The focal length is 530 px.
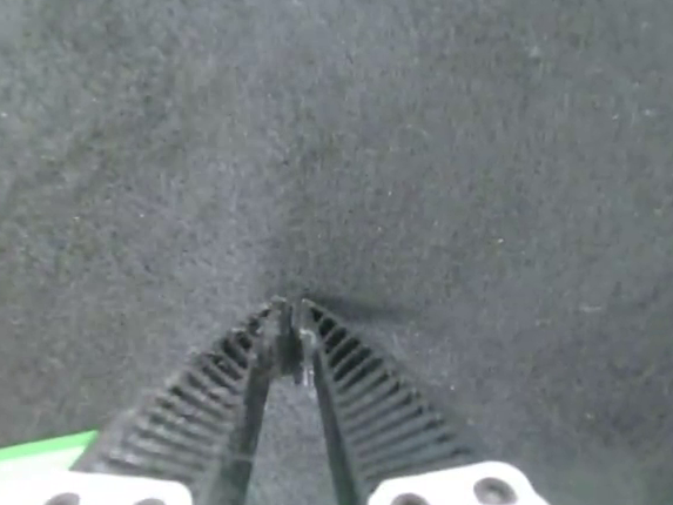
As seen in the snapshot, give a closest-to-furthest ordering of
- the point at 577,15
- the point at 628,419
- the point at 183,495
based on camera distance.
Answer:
the point at 183,495 < the point at 577,15 < the point at 628,419

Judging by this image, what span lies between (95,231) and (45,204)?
14 millimetres

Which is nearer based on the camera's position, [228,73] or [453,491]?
[453,491]

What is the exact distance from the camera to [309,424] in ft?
0.440

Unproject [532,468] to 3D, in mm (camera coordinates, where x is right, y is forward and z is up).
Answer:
(52, 143, -57)

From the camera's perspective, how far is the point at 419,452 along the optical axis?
0.283 feet

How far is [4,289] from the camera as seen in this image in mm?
136

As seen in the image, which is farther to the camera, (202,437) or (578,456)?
(578,456)

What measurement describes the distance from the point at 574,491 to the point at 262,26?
0.467 ft

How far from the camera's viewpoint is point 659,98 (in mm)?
122

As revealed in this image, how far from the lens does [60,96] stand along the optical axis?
0.409ft

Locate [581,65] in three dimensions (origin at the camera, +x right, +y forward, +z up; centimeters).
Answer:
(5.5, 12.1, 4.2)

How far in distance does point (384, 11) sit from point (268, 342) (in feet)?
0.253

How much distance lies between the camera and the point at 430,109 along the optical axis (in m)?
0.124

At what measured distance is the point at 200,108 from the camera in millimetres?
124

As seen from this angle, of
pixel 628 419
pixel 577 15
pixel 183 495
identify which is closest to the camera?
pixel 183 495

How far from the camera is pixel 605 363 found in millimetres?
137

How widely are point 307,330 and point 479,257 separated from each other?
47 millimetres

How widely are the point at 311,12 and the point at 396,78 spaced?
24 mm

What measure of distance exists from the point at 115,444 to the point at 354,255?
0.223ft

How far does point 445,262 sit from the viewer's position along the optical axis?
132 mm

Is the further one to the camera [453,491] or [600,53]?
[600,53]

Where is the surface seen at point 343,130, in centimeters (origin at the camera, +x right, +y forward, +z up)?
(0.2, 12.5, 2.9)
